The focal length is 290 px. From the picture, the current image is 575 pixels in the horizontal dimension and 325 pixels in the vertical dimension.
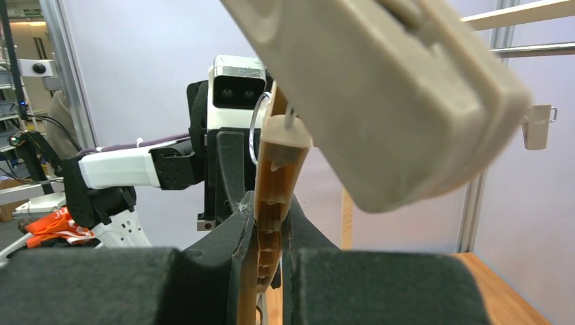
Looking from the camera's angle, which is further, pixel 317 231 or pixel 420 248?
pixel 420 248

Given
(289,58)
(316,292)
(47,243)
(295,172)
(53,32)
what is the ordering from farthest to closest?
(47,243), (53,32), (295,172), (289,58), (316,292)

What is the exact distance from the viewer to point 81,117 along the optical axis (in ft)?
2.271

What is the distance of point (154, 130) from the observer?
2.353 ft

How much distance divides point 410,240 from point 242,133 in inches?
31.19

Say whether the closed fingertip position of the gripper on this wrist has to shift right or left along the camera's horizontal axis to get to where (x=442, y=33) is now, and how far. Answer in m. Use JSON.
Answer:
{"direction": "right", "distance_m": 0.033}

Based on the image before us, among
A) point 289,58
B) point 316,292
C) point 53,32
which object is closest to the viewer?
point 316,292

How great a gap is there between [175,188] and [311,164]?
46.8 centimetres

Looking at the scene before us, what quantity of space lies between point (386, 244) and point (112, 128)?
81.3 cm

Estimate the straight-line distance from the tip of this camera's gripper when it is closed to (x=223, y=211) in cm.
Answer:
10.9

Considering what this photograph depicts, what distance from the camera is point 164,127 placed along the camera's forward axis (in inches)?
28.21

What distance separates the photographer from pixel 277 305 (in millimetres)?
56

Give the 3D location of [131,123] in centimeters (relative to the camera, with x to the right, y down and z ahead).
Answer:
(-37.7, -9.1, 71.1)

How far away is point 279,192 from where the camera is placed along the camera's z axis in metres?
0.099

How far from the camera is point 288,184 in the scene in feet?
0.313

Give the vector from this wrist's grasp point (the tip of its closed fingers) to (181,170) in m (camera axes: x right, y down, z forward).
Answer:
(-0.117, -0.007, 0.196)

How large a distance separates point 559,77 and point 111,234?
2.953 feet

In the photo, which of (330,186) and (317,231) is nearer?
(317,231)

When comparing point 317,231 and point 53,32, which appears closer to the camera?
point 317,231

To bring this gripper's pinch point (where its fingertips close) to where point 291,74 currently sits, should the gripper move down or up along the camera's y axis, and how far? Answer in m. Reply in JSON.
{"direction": "up", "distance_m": 0.038}

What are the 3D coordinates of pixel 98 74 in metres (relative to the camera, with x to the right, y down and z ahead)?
(-0.436, -0.202, 0.676)

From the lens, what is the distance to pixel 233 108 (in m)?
0.257

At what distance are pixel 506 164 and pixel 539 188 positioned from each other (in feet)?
0.332

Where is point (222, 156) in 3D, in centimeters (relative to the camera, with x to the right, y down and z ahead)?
(-4.9, -0.3, 23.1)

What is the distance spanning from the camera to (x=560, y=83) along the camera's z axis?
1.900 ft

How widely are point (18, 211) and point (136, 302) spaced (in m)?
1.539

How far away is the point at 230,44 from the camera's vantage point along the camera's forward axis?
66.7 cm
